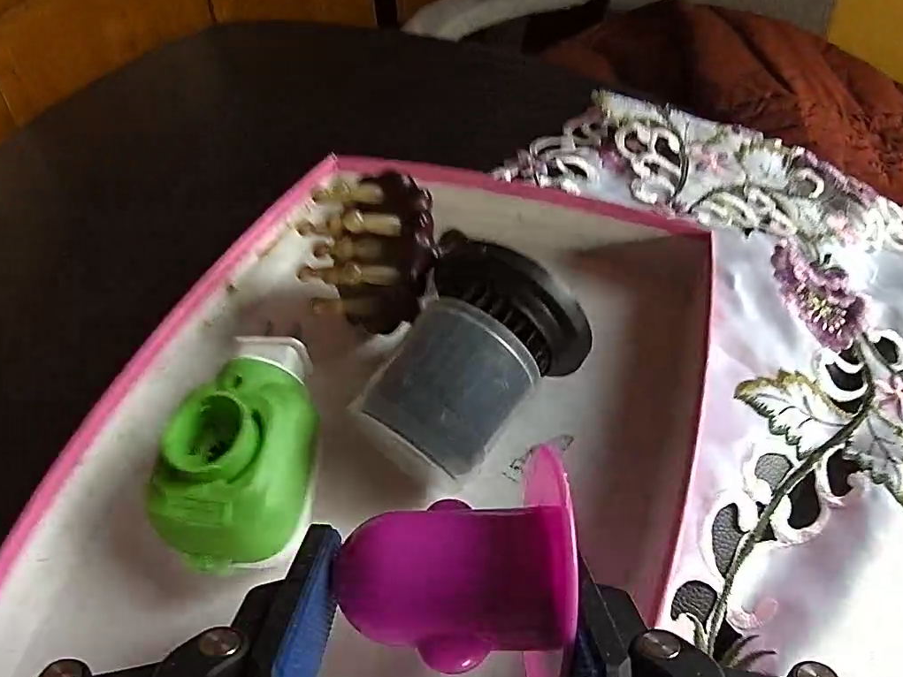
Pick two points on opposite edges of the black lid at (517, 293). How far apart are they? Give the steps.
Physical size ≈ 2.1 cm
Edges: (497, 320), (540, 264)
Apparent size = √((540 - 497)² + (320 - 264)²) = 71 px
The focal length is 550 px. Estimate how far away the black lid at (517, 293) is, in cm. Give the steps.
Distance from the camera = focal length × physical size / apparent size = 550 × 2.1 / 71 = 16.3 cm
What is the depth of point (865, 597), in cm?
13.8
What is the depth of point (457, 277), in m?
0.165
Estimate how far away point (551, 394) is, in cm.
19.3
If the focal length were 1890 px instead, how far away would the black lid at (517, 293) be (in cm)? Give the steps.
Distance from the camera = focal length × physical size / apparent size = 1890 × 2.1 / 71 = 55.9 cm
